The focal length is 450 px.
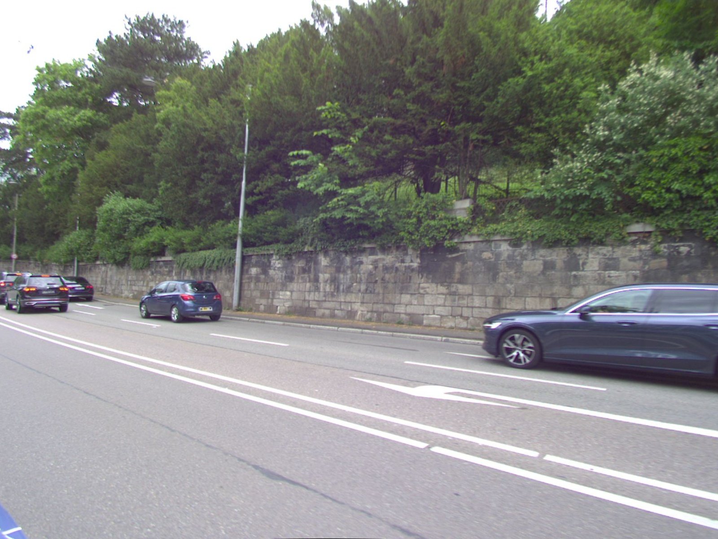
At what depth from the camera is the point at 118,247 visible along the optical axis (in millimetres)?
27805

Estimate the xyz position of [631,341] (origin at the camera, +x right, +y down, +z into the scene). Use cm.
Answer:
(385, 99, 663)

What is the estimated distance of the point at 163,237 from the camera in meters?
23.2

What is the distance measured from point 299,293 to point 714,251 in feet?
37.9

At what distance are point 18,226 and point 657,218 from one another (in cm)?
5989

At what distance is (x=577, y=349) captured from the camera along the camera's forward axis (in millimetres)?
7087

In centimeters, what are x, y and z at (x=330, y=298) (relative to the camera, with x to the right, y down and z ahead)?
(-99, 98, 1525)

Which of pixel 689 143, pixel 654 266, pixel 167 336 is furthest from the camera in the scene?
pixel 167 336

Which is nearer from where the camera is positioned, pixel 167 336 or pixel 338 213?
pixel 167 336

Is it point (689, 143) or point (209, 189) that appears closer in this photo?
point (689, 143)

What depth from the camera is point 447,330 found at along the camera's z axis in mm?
12010

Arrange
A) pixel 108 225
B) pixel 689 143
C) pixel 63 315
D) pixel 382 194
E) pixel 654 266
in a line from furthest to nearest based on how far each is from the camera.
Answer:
pixel 108 225 > pixel 63 315 > pixel 382 194 > pixel 654 266 > pixel 689 143

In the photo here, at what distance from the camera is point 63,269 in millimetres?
40348

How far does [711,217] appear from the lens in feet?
29.8

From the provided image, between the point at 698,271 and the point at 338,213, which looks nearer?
the point at 698,271

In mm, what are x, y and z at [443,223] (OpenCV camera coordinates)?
(2276, -1223, 12390)

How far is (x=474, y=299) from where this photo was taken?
39.4 ft

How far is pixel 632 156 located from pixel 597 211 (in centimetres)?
140

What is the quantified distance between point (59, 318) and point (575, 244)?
17468mm

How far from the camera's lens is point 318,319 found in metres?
15.5

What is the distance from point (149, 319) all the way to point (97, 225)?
74.7ft

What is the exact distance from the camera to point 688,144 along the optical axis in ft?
29.7

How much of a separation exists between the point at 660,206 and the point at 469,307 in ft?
15.4
